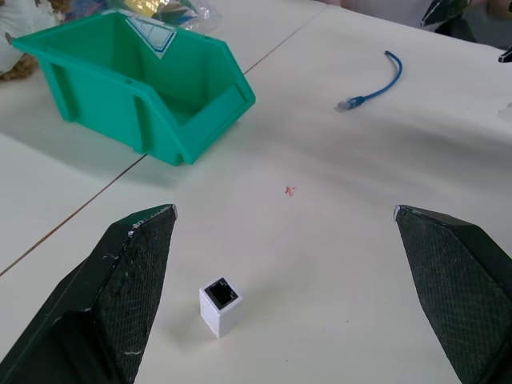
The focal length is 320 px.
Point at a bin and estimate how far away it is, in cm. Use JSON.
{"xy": [136, 89], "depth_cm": 23.4}
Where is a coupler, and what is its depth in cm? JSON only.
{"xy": [220, 306], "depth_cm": 17.9}
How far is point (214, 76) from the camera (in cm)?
31.9
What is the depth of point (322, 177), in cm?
29.9
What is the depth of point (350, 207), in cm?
27.4
